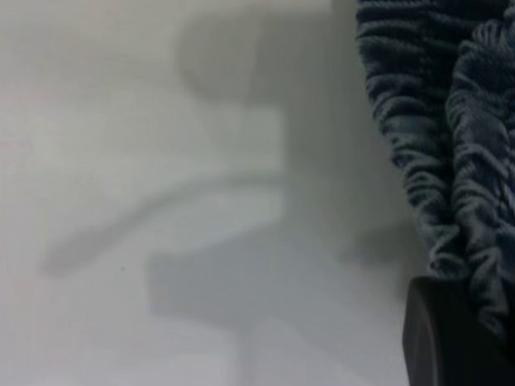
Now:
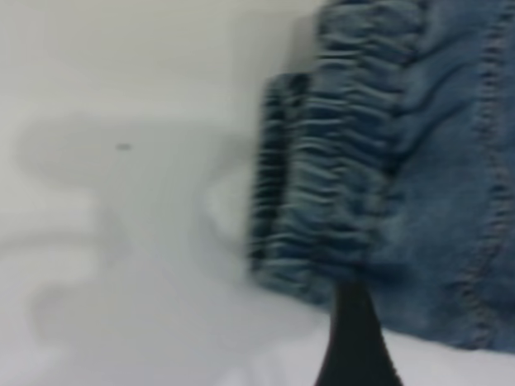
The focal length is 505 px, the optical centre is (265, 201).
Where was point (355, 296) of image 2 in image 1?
on the gripper
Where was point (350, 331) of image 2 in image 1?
on the gripper
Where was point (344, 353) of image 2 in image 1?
on the gripper
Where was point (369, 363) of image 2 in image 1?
on the gripper
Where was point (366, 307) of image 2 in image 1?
on the gripper
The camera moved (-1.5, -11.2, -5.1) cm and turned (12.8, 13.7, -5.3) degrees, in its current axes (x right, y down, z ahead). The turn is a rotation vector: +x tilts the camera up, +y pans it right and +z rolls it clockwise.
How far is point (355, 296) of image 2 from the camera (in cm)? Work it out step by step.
In image 1: it moves with the camera, so can't triangulate
Depth by eye ≈ 11.5 cm
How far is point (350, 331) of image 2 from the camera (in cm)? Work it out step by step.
In image 1: it moves with the camera, so can't triangulate
Depth by eye ≈ 10.0 cm
